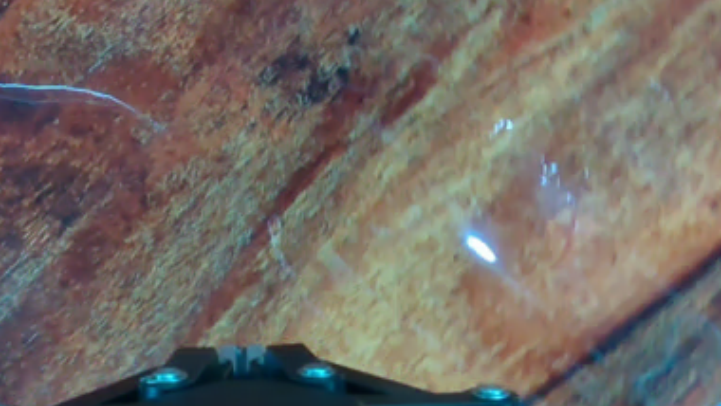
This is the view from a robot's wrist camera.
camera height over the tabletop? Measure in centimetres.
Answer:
The camera is at 44 cm.
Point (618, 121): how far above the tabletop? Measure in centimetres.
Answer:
Its height is 0 cm.
